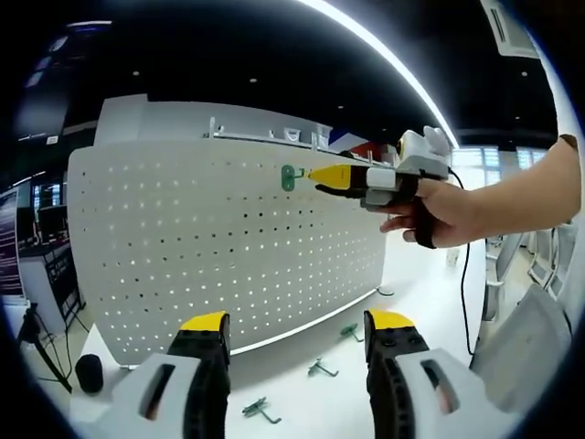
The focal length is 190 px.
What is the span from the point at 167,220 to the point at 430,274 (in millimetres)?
812

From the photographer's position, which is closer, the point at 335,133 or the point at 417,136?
the point at 417,136

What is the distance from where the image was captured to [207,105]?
2.26m

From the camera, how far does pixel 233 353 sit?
0.29 meters

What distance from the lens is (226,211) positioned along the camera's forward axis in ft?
0.89

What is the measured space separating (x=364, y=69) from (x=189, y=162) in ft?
9.20

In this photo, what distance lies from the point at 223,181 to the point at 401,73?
8.687 feet

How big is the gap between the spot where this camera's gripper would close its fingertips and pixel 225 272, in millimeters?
186

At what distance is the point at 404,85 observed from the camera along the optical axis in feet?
6.83

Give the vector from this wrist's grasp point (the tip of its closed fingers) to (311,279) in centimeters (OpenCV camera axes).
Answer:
(3.4, 6.2, 25.4)

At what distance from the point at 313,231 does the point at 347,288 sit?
0.642 ft

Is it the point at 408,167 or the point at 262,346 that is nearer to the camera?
the point at 408,167

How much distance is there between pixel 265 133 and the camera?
2.83 metres

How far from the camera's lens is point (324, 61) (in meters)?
1.79

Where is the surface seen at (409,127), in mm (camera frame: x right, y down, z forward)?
(2600, -2170, 3437)

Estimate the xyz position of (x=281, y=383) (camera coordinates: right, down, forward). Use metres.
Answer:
(-0.021, 0.255, 0.229)

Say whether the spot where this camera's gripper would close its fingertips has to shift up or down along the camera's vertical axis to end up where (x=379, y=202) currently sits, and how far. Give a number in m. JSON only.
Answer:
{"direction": "up", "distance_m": 0.076}

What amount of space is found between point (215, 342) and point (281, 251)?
10.28 inches

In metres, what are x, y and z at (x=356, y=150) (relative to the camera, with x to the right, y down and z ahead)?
(1.461, -1.729, 4.212)

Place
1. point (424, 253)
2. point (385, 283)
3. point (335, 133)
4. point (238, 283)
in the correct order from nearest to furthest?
1. point (238, 283)
2. point (385, 283)
3. point (424, 253)
4. point (335, 133)

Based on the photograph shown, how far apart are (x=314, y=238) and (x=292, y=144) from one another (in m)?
2.51

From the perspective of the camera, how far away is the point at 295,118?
311.3cm

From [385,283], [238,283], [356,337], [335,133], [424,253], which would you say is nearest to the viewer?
[238,283]

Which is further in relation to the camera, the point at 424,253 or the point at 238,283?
the point at 424,253

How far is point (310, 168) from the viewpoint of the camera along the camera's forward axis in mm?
347

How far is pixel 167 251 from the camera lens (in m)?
0.22

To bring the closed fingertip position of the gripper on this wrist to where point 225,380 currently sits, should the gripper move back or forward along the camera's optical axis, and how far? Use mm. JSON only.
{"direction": "back", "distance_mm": 63}
